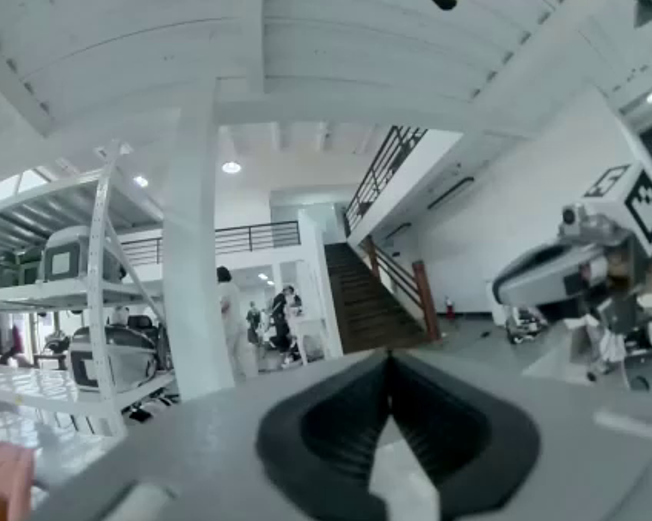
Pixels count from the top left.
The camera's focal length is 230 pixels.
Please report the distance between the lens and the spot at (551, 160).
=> 1909 mm.
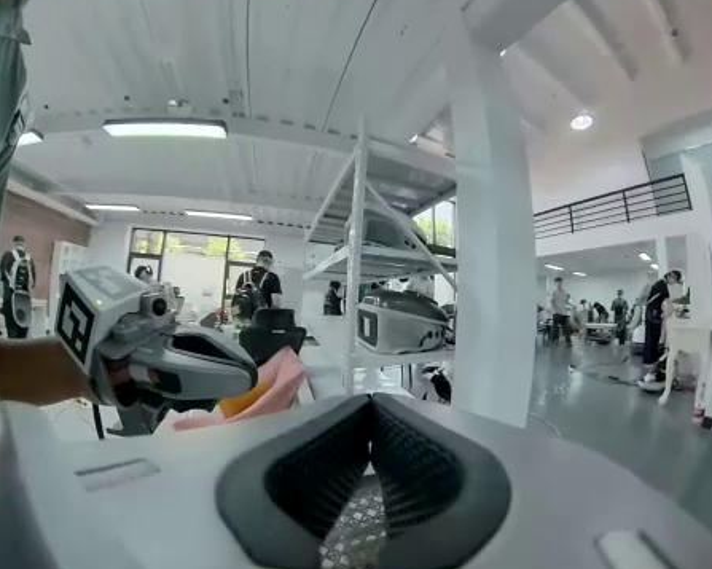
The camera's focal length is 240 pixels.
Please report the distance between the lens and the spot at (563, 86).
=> 2515 mm.
